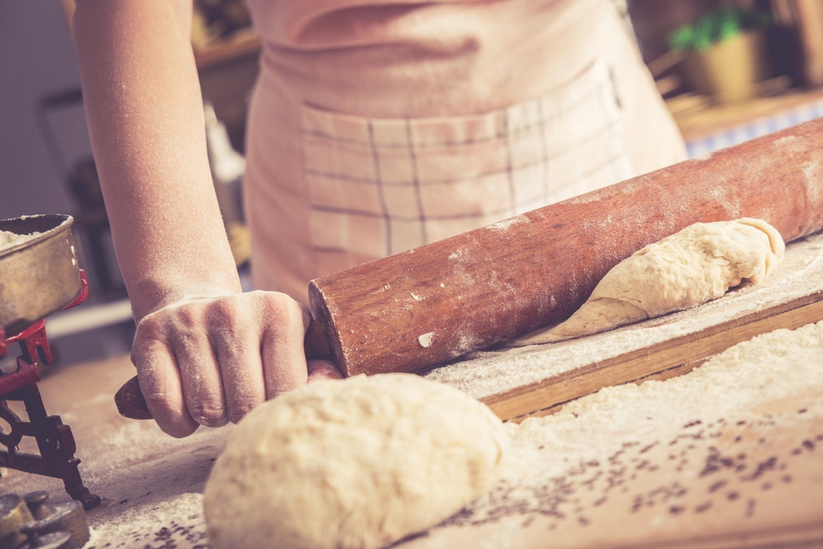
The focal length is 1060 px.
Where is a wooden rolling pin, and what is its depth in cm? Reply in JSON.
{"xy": [620, 224], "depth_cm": 49.2}
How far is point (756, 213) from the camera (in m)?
0.508
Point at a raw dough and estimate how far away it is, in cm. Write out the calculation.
Location: (674, 276)
Opposite edges: (512, 343), (777, 232)
Size in the image = √((777 - 512)² + (343 - 232)²) = 287 px
True size ≈ 12.8 cm
Distance from the camera = focal length × true size / size in the image = 1060 × 12.8 / 287 = 47.3 cm
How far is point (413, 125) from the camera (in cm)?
60.0
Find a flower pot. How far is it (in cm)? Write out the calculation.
Location: (729, 67)
Opposite edges: (688, 83), (768, 53)
Size in the image = √((768 - 688)² + (83 - 53)²) = 85 px
True size ≈ 9.5 cm
Distance from the camera = focal length × true size / size in the image = 1060 × 9.5 / 85 = 118.5 cm
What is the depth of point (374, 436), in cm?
35.7
